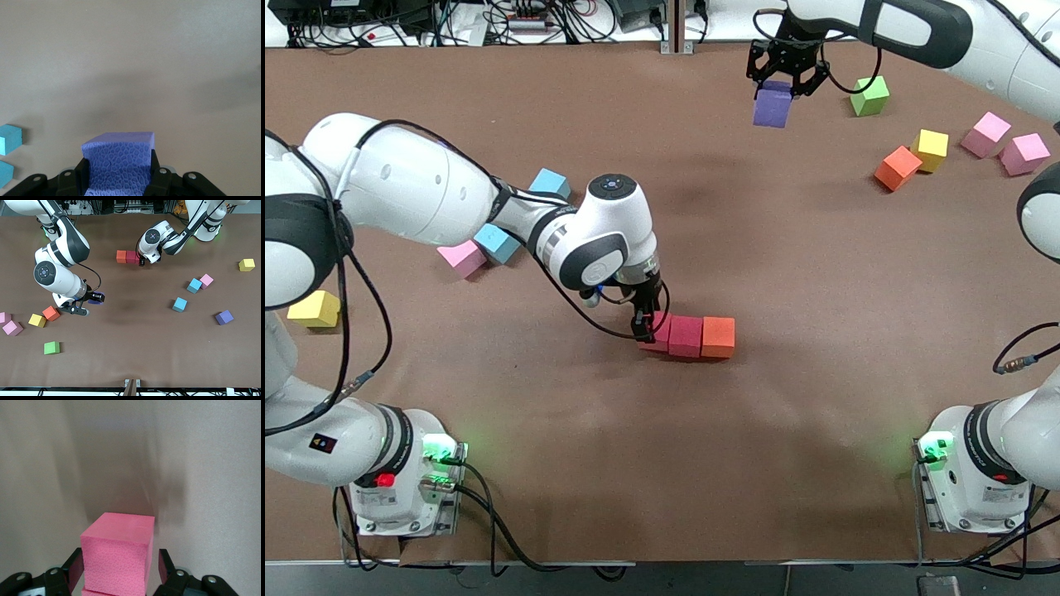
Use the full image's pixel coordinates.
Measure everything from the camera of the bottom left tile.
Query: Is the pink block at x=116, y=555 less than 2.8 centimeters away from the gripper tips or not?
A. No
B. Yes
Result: A. No
